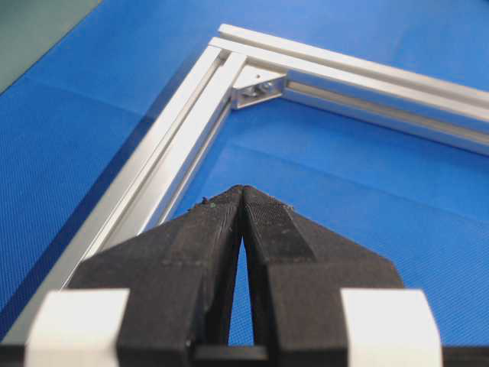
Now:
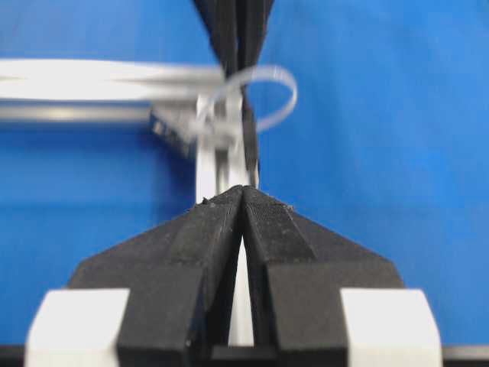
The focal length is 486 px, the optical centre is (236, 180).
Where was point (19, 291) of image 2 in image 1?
[418, 280]
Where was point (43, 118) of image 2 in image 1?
[434, 125]
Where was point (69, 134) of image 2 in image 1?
[448, 147]
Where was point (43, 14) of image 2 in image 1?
[418, 31]
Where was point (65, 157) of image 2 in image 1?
[449, 167]
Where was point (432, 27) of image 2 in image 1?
out of view
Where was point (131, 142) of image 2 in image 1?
out of view
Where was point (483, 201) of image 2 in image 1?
out of view
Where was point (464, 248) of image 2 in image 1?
out of view
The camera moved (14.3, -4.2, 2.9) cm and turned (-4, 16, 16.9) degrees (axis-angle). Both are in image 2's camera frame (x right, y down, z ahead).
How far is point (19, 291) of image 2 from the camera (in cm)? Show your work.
Match in image 1: (418, 280)
Lens distortion: small
With the camera's turn undone = (418, 280) rotated by (4, -16, -16.9) degrees = (290, 206)
Parallax in x = 290 - 19 = 271 px
Pixels from centre = 290 - 236 = 54 px
Depth = (focal length · move right - pixels from centre · move ahead) / parallax = (486 · 14.3 - 54 · 2.9) / 271 = (6949.8 - 156.6) / 271 = 6793.2 / 271 = 25.1 cm
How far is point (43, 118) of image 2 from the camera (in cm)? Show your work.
Match in image 1: (434, 125)
Lens distortion: small
With the camera's turn undone = (434, 125) rotated by (4, -16, -16.9) degrees = (264, 62)
Parallax in x = 264 - 43 = 221 px
Pixels from centre = 264 - 236 = 28 px
Depth = (focal length · move right - pixels from centre · move ahead) / parallax = (486 · 14.3 - 28 · 2.9) / 221 = (6949.8 - 81.2) / 221 = 6868.6 / 221 = 31.1 cm
